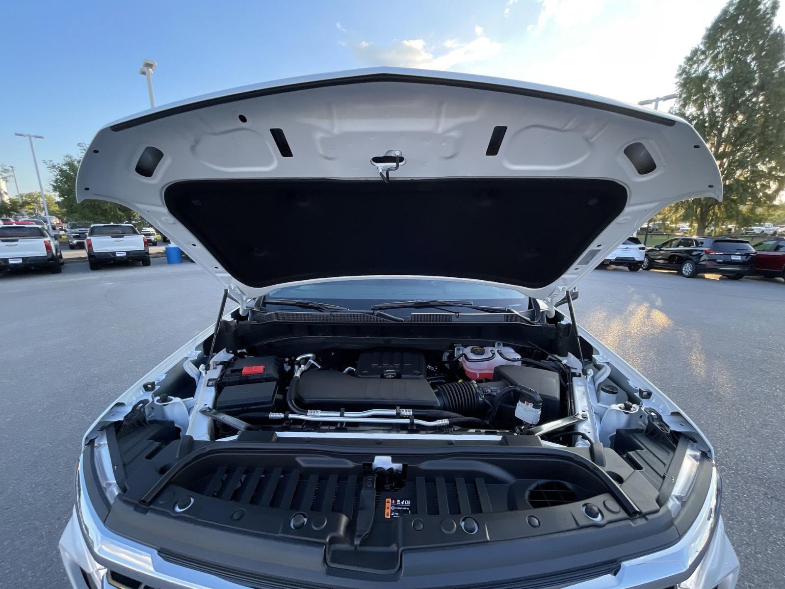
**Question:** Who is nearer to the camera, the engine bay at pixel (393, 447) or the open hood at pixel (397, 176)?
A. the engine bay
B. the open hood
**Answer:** A. the engine bay

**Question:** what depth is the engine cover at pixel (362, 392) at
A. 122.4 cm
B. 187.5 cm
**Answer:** A. 122.4 cm

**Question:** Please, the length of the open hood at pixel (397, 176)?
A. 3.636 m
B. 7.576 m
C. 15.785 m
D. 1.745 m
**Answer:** D. 1.745 m

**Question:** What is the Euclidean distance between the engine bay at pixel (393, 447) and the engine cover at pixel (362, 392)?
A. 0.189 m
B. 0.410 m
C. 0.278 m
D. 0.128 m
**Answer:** C. 0.278 m

